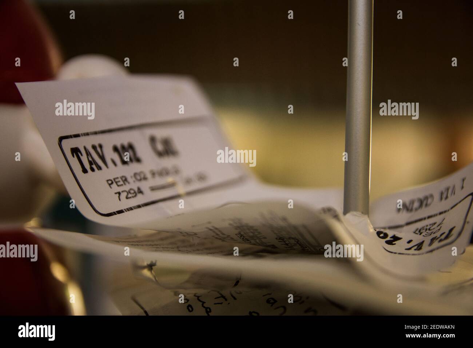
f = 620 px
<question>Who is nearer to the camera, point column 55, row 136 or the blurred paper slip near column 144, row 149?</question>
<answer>point column 55, row 136</answer>
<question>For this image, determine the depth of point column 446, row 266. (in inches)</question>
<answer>roughly 4.8 in</answer>
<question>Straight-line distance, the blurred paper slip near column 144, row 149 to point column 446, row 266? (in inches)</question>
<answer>roughly 3.2 in</answer>
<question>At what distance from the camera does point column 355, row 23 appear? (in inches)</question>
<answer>roughly 5.1 in</answer>
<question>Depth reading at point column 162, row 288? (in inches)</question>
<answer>roughly 5.3 in</answer>
